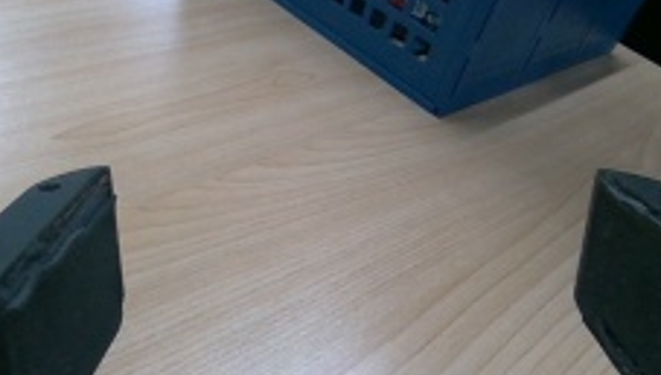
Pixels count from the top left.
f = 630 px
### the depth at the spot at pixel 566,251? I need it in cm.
about 30.7 cm

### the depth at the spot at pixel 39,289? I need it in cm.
about 7.3 cm

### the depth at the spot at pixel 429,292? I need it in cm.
about 26.1 cm

